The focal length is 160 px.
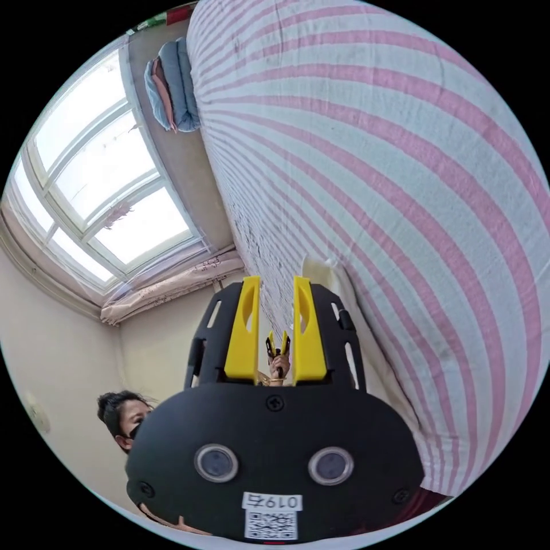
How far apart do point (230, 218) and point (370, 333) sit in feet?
5.514

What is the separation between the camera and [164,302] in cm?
248.1

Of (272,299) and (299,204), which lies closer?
(299,204)

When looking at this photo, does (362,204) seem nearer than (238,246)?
Yes

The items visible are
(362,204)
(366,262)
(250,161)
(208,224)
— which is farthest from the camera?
(208,224)

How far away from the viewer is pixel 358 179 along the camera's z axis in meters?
0.127

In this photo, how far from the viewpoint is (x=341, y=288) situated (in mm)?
222

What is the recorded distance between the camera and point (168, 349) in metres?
2.249

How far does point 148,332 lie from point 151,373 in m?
0.765

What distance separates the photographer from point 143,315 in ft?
7.982

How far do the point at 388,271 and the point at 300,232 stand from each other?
204mm

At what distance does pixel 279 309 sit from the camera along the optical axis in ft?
3.908

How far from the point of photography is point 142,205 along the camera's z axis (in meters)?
1.573

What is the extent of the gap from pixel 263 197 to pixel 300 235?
181 millimetres

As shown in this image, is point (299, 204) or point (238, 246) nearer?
point (299, 204)

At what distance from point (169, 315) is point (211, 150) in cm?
272.8

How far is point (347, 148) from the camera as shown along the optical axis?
0.116 metres

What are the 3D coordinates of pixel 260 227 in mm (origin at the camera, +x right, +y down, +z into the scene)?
(-65, -195, 588)

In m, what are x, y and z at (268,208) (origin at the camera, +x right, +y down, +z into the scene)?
(-0.025, -0.193, 0.413)

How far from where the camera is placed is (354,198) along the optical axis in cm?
14.5

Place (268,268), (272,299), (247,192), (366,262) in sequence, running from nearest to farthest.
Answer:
(366,262), (247,192), (268,268), (272,299)

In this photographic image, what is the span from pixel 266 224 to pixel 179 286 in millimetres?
2461

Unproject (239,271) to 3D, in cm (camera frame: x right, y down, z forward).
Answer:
(-66.1, -13.9, 274.8)
